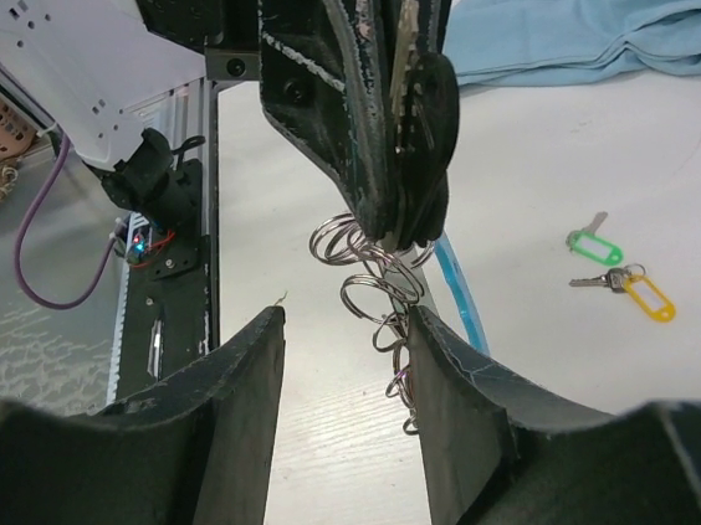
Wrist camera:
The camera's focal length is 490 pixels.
Which lies at the greater depth: the spot at [655, 300] or the spot at [102, 4]? -> The spot at [102, 4].
Determine whether the spot at [551, 420] is positioned at a distance of less than 100 millimeters from the camera. (Y/N) -> Y.
Measure the spot at [655, 300] to the spot at [236, 237], straight line. No need to be exact. -> 460 millimeters.
In terms of distance to the camera, which is greater: the spot at [547, 325] or the spot at [260, 411]? -> The spot at [547, 325].
Looking at this photo, is the spot at [236, 237] or the spot at [284, 430] farther from where the picture was taken? -> The spot at [236, 237].
how far is the spot at [551, 420] from the spot at [102, 4] in real life
No need to be exact. -> 864 millimeters.
dist the spot at [260, 411] to the spot at [547, 325]? No need to be exact. -> 390 millimeters.
